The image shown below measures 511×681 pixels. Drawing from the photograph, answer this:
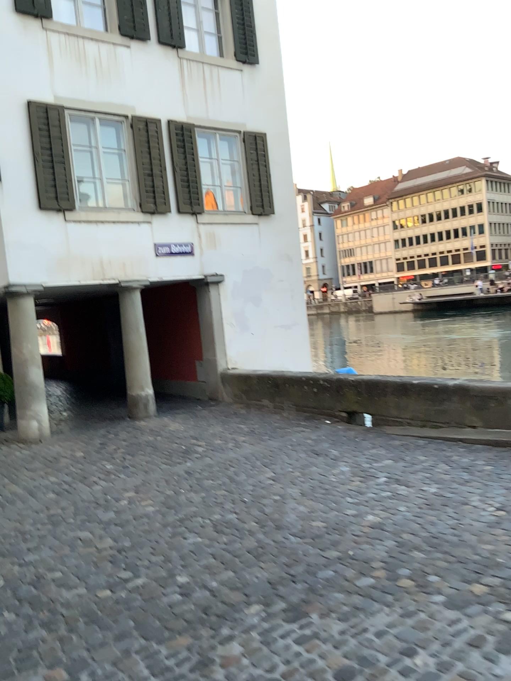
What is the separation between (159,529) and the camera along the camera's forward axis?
4102 mm

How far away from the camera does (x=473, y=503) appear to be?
4117 mm

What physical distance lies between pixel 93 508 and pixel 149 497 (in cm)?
46

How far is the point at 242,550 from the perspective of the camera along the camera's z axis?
11.8 ft

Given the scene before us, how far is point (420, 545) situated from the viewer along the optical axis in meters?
3.46

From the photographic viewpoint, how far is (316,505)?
431 centimetres

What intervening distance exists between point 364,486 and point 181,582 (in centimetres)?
196

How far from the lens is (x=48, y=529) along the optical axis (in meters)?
4.31

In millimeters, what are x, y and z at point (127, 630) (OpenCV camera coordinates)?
(-619, 1456, 2766)

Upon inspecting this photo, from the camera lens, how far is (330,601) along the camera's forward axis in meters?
2.88

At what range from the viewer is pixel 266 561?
3410 millimetres

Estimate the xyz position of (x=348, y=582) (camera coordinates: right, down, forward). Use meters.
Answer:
(0.51, 1.35, 3.06)

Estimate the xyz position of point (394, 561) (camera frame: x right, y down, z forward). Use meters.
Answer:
(0.81, 1.32, 3.27)

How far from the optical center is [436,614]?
267cm
